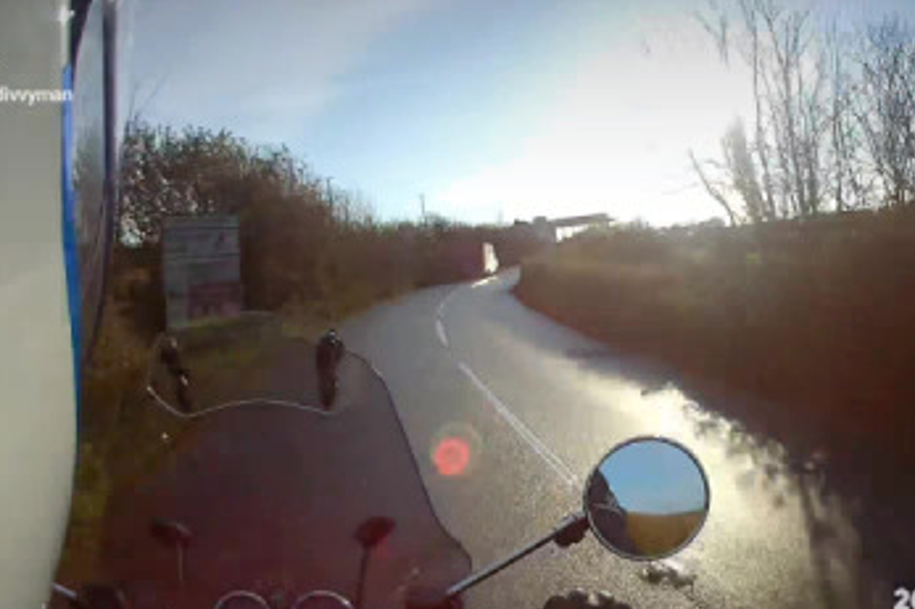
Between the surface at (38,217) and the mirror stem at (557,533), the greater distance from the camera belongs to the mirror stem at (557,533).
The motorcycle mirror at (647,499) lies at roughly 1077 mm from the camera.
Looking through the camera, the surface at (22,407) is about 892 mm away.
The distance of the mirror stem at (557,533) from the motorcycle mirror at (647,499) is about 84 mm.
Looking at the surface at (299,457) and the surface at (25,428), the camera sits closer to the surface at (25,428).
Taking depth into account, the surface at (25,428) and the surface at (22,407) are 17 mm apart.
